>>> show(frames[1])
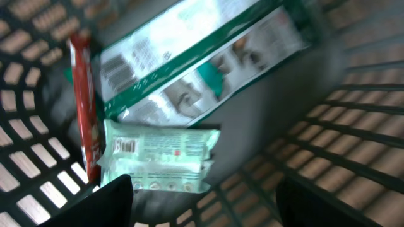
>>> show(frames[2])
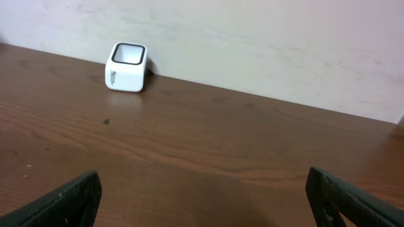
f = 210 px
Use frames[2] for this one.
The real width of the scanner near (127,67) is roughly nine centimetres.
